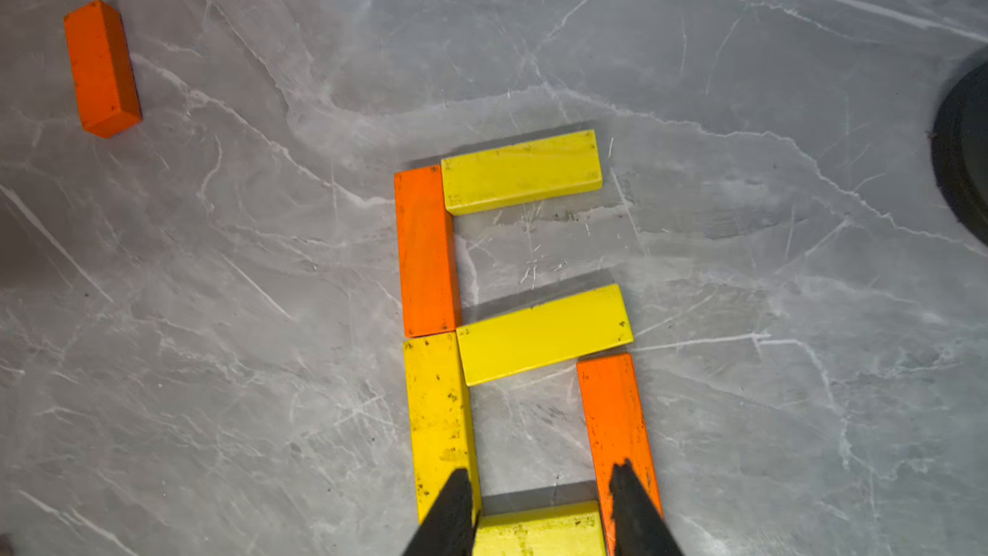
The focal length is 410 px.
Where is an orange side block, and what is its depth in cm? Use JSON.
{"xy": [613, 417], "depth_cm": 20.6}
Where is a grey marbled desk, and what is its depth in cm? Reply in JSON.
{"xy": [795, 405], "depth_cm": 21.1}
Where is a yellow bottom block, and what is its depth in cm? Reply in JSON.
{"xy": [539, 551], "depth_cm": 20.0}
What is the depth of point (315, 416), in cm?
23.8
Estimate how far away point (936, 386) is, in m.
0.205
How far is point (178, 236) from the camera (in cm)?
26.7
